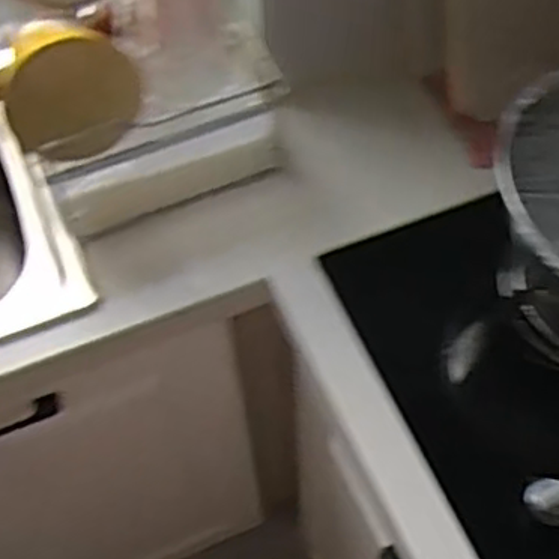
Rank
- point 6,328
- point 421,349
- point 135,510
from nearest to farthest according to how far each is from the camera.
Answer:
point 6,328 < point 421,349 < point 135,510

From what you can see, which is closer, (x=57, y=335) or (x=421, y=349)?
(x=57, y=335)

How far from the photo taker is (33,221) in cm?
90.7

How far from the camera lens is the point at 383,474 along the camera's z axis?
722 mm

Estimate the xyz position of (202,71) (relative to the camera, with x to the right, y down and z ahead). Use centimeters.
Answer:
(-7.3, -19.9, 85.4)

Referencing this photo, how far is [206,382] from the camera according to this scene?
3.197ft

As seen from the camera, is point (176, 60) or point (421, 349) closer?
point (176, 60)

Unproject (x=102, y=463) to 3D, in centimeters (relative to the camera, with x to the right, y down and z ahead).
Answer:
(-20.9, 21.9, 103.3)

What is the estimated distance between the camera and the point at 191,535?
132.8 centimetres

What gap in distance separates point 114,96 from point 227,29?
14.1cm

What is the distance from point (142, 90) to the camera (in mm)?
827

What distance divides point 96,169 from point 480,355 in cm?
44.2

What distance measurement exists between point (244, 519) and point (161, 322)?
0.630 meters

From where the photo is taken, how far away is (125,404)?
931 mm

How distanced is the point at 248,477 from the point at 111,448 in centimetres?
30.6

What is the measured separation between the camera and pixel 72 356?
839 millimetres

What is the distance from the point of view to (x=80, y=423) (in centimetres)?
90.9

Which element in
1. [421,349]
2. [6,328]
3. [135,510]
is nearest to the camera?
[6,328]

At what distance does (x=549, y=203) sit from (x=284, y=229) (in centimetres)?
30.1

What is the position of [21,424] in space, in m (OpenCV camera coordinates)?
(-0.251, 0.143, 0.862)

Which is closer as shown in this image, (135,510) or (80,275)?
(80,275)

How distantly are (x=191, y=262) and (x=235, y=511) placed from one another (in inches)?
23.07

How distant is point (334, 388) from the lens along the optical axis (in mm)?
774
